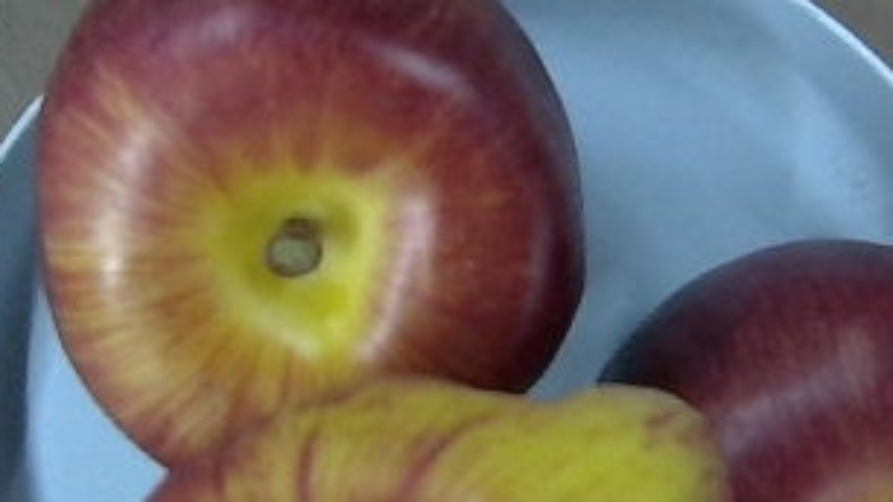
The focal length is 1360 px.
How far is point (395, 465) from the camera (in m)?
0.116
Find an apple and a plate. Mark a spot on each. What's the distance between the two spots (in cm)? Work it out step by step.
Apple: pixel (313, 185), depth ≈ 16.2 cm
Plate: pixel (739, 126), depth ≈ 22.2 cm
Difference in the image plane ≈ 6.5 cm
Depth difference = 22.2 − 16.2 = 6.0 cm
Distance = √(difference in the image plane² + depth difference²) = √(6.5² + 6.0²) = 8.8 cm
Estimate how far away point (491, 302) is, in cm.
16.5
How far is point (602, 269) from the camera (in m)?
0.228
